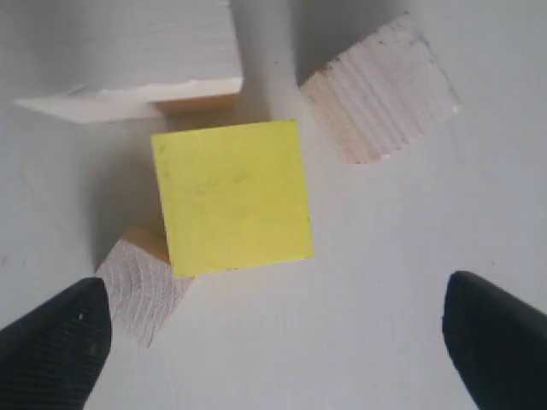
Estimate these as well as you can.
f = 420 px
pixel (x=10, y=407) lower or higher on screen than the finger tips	lower
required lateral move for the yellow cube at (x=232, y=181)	left
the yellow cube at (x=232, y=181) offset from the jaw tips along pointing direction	6.2 centimetres
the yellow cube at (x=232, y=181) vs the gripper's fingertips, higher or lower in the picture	higher
